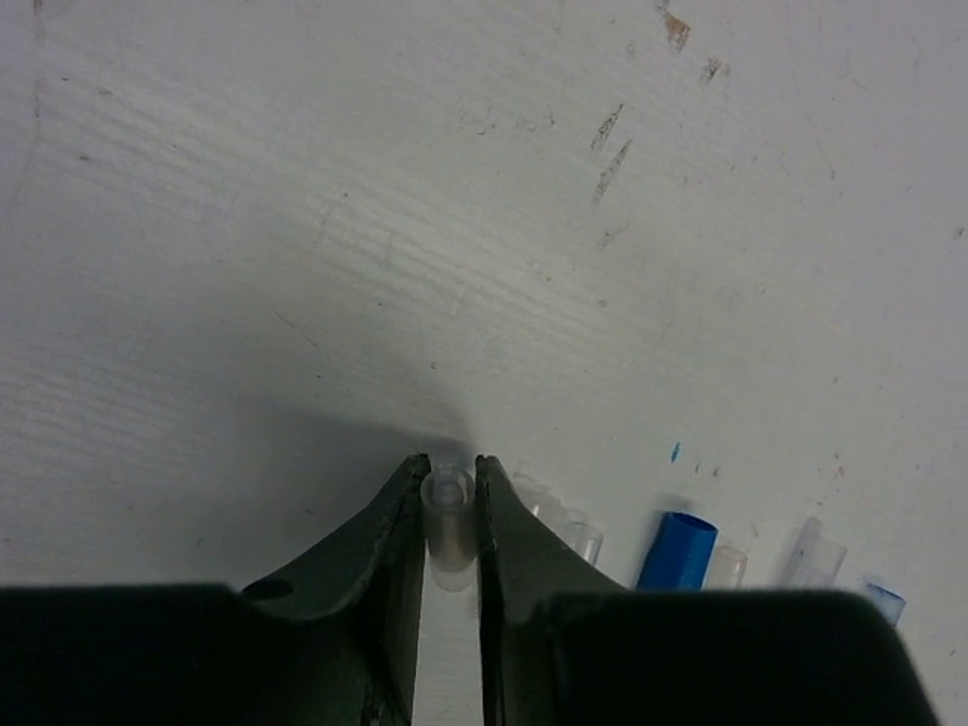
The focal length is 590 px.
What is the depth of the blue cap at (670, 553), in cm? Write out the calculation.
Physical size: about 1.7 cm
Opposite edges: (650, 547), (706, 566)
Size in pixels = sqrt((706 - 650)^2 + (566 - 547)^2) = 59 px
Distance from the camera = focal length * physical size / size in pixels = 590 * 1.7 / 59 = 17.0 cm
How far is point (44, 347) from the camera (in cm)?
11.8
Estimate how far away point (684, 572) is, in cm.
17.2
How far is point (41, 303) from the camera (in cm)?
11.6
